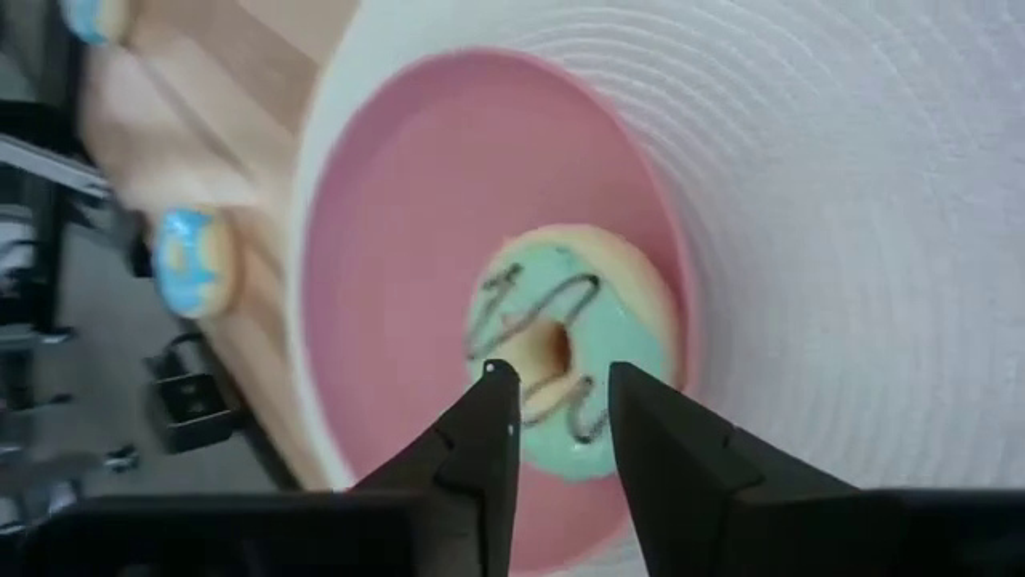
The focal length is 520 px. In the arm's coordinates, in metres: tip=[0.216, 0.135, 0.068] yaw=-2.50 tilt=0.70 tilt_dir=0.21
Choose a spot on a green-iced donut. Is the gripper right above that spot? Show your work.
Green-iced donut: at (564, 372)
Spot straight below the gripper: (653, 347)
Offset right in the picture ≈ -0.030 m
Offset up in the picture ≈ -0.011 m
Picture right, in the arm's axes = (cos(yaw), sin(yaw)) = (cos(-2.50), sin(-2.50)) = (-0.801, -0.598)
Picture up, in the arm's axes = (-sin(yaw), cos(yaw)) = (0.598, -0.801)
Move = offset right × picture right + offset up × picture up = -0.030 × (-0.801, -0.598) + (-0.011) × (0.598, -0.801) = (0.017, 0.027) m
Target = tip + move = (0.216, 0.135) + (0.017, 0.027) = (0.233, 0.162) m
Length of the move = √(0.017² + 0.027²) = 0.032 m
Lined up (within 0.02 m)? 0.032 ≥ 0.02, so no
